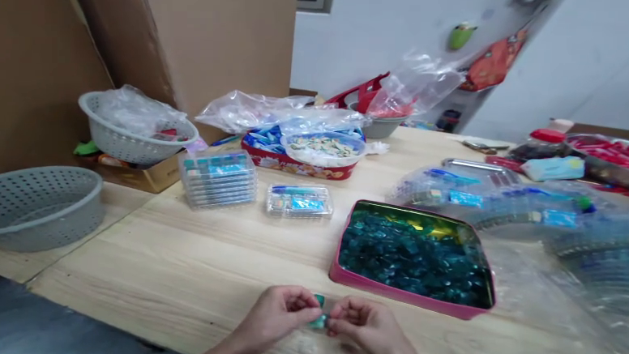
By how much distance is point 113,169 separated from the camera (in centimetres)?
55.5

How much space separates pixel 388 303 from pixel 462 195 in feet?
1.086

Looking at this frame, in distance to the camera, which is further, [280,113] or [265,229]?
[280,113]

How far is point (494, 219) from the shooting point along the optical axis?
0.556 metres

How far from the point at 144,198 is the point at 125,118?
0.232 m

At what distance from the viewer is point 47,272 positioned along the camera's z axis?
0.348 meters

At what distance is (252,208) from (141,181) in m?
0.278

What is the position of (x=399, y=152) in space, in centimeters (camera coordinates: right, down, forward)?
(29.5, -11.1, 96.7)

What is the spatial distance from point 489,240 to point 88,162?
923mm

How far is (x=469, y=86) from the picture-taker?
66.99 inches

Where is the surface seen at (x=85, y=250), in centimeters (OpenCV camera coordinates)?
(-41.7, 17.6, 39.5)

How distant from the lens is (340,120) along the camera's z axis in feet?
2.794

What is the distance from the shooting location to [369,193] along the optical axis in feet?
2.277

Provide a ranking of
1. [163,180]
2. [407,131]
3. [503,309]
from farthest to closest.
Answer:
[407,131] → [163,180] → [503,309]

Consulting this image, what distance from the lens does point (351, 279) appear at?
423mm

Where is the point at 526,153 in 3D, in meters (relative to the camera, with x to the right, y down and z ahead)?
(0.748, -0.102, 1.027)

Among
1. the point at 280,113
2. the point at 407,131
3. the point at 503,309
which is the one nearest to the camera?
the point at 503,309

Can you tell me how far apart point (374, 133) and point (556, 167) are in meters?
0.557

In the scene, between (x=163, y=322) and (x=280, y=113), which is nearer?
(x=163, y=322)

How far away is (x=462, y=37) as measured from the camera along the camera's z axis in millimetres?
1718

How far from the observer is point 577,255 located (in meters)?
0.549

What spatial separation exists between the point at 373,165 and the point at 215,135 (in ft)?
1.733

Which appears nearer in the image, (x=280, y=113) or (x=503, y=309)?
(x=503, y=309)
